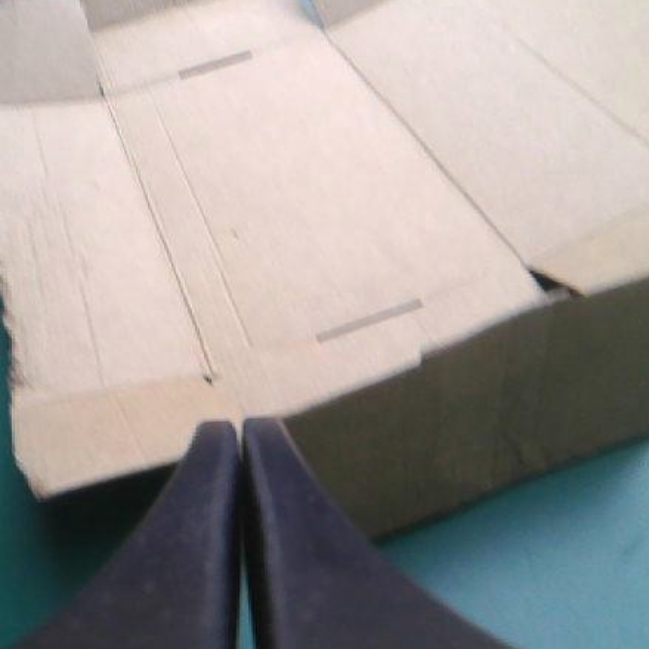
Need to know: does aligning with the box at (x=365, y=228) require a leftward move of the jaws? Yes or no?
No
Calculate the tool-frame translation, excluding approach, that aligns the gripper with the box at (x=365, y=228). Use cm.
right 7.8, then down 4.8
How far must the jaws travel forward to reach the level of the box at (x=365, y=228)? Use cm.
29.9
